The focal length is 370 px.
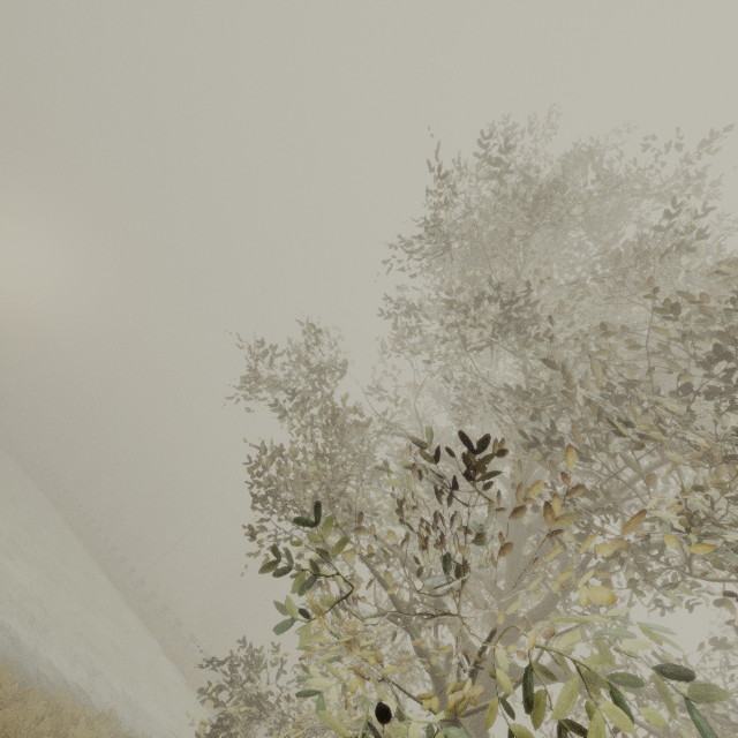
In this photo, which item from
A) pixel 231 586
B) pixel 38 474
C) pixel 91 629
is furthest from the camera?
pixel 231 586

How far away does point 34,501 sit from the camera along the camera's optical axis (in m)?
31.8

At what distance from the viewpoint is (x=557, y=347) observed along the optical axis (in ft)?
21.3

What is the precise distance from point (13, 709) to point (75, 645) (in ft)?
29.2

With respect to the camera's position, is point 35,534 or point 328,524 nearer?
point 328,524

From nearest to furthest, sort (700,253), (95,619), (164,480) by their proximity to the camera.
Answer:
(700,253)
(95,619)
(164,480)

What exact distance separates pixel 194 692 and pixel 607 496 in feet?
84.9

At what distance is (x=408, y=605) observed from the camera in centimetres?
595

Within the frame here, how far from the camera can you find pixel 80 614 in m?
16.9

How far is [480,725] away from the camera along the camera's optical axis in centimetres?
536

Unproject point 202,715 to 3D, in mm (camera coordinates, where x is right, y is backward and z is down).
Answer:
(-8297, -18375, 17255)

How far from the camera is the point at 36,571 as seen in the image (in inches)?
671

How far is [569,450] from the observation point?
2.36 metres

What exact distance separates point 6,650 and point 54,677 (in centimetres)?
162

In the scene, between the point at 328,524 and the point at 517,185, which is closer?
the point at 328,524

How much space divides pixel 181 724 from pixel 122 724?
20.3 ft

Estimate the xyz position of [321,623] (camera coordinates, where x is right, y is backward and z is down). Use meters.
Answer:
(-0.30, -2.35, 1.62)

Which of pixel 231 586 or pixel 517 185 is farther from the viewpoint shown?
pixel 231 586

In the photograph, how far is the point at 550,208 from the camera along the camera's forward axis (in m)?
6.28

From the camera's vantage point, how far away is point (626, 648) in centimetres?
153
